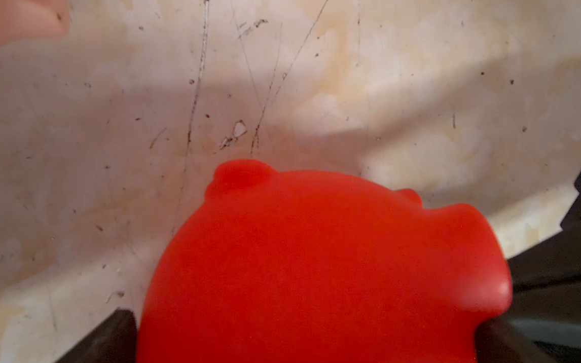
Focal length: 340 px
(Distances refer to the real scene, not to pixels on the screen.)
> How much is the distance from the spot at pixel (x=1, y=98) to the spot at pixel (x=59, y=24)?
around 1.8in
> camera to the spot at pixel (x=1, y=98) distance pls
around 5.2in
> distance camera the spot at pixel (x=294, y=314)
around 3.2in
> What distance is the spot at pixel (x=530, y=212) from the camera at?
around 8.3in
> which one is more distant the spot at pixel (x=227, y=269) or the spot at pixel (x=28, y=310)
the spot at pixel (x=28, y=310)
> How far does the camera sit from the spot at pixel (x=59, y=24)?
around 4.2in
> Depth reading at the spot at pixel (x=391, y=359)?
around 3.1in
